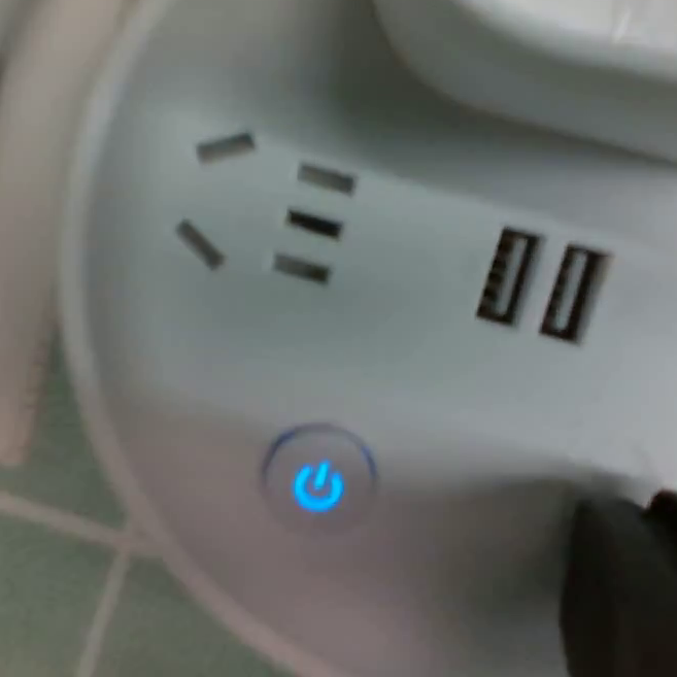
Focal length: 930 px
Operator: How far does the camera sit from the button at (322, 474)? Tell me briefly.
Robot: Depth: 130 millimeters.
Operator: Width across the button at (322, 474), please. Tell me briefly.
Robot: Approximately 16 millimeters.
